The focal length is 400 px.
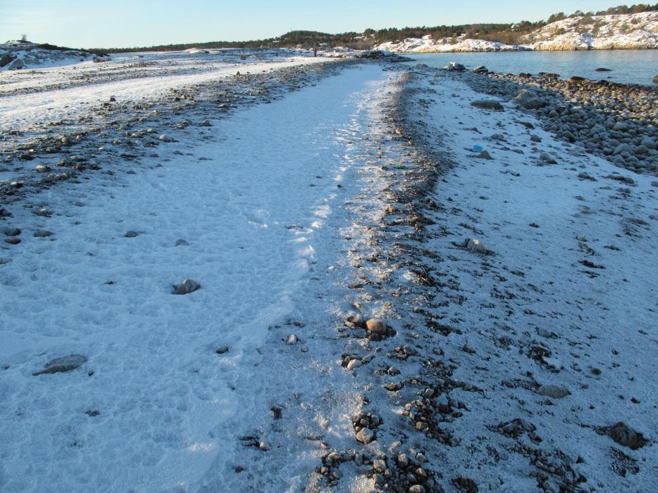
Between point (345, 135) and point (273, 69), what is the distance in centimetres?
1747

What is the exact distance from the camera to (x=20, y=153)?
23.2ft

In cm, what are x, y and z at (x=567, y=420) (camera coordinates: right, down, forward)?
(181, 133, 303)

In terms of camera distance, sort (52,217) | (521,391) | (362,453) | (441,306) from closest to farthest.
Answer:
(362,453) → (521,391) → (441,306) → (52,217)

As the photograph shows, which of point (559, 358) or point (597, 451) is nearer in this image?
point (597, 451)

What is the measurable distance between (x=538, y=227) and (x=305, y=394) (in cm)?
533

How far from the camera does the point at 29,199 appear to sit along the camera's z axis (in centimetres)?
549

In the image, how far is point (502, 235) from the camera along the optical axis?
243 inches

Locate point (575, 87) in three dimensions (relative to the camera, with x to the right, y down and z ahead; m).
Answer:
(15.46, -9.94, 24.98)

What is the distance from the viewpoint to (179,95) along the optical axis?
559 inches

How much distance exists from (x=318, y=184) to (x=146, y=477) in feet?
19.4

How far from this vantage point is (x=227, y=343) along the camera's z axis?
3.47 m

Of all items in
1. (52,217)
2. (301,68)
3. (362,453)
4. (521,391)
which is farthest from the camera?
(301,68)

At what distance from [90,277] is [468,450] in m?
3.85

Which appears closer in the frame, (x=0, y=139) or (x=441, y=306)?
(x=441, y=306)

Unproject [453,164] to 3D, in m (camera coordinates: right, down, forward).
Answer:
(2.86, -1.88, 9.13)

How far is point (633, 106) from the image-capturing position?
18.4m

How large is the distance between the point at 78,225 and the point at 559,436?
18.5 ft

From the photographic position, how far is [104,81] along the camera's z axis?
18641 mm

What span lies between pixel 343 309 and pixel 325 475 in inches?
70.6

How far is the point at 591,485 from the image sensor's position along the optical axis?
8.34 ft

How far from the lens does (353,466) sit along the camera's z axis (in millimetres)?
2461

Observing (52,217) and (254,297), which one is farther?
(52,217)
